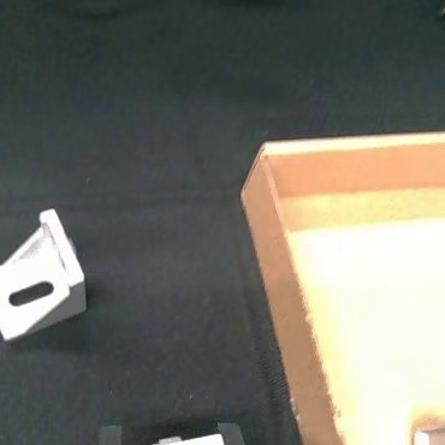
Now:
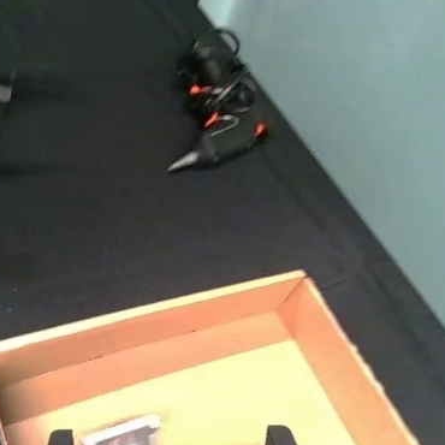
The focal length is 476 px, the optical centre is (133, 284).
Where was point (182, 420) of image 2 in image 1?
[433, 268]
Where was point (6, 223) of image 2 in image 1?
[262, 51]
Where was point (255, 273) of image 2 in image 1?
out of view
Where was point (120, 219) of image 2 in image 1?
[381, 61]
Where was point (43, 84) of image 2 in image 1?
out of view
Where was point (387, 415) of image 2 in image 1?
out of view
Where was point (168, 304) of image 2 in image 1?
out of view
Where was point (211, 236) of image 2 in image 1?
out of view
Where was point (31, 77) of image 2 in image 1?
out of view
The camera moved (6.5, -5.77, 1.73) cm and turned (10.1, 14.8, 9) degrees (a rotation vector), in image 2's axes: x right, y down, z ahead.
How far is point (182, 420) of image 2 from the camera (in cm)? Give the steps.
Same point in image 1: (433, 268)
Lens distortion: small
Without the rotation = (433, 268) rotated by (-10.1, -14.8, -9) degrees = (284, 317)
Parallax in y = 317 - 420 = -103 px
Pixels from centre = 317 - 284 = 33 px
Depth = (focal length * move down - pixels from centre * move ahead) / parallax = (476 * (-5.77) - 33 * 1.73) / (-103) = (-2746.52 - 57.09) / (-103) = -2803.61 / (-103) = 27.2 cm
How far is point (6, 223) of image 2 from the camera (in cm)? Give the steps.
Same point in image 1: (262, 51)
Lens distortion: small
Without the rotation = (262, 51) rotated by (-10.1, -14.8, -9) degrees = (104, 146)
Parallax in x = 104 - 6 = 98 px
Pixels from centre = 104 - 133 = -29 px
Depth = (focal length * move right - pixels from centre * move ahead) / parallax = (476 * 6.5 - (-29) * 1.73) / 98 = (3094 - (-50.17)) / 98 = 3144.17 / 98 = 32.1 cm
